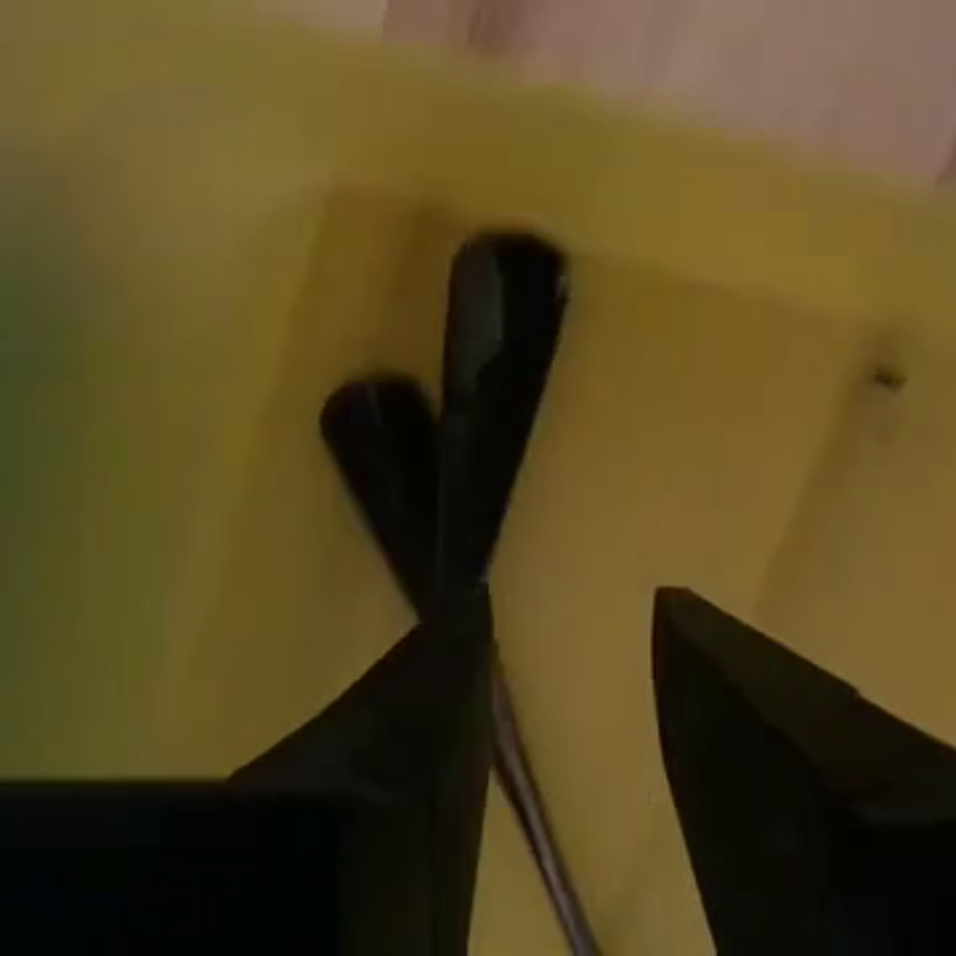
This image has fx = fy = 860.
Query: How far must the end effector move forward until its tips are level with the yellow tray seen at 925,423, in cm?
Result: 4.9
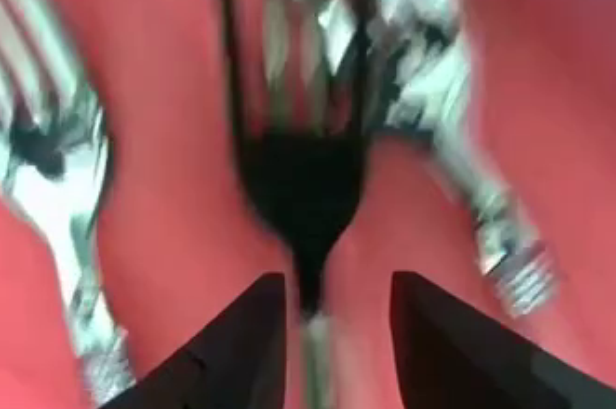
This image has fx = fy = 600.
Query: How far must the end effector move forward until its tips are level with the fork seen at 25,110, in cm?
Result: 1.2
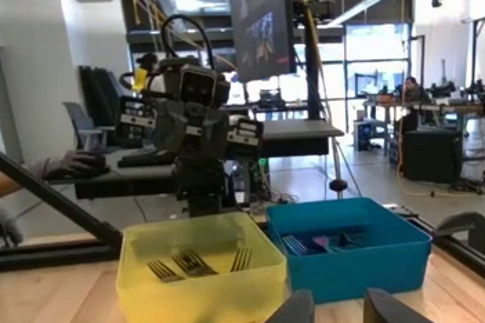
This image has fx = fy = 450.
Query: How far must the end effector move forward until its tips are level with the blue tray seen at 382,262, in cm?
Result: 39.8
